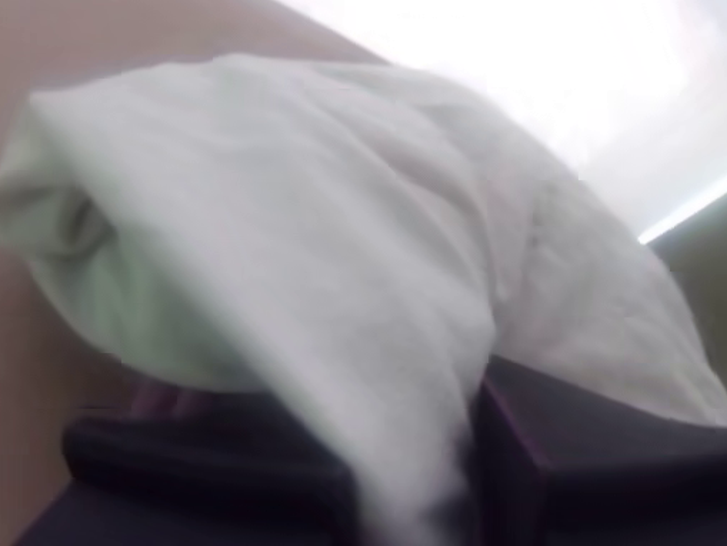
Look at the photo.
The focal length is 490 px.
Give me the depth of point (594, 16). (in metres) around 0.366 m
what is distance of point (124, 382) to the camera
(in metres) around 0.127 m
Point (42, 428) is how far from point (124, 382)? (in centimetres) around 3.3 cm
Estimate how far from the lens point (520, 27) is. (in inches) around 15.8 in
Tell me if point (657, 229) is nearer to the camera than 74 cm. yep
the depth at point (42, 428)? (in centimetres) around 11.7 cm
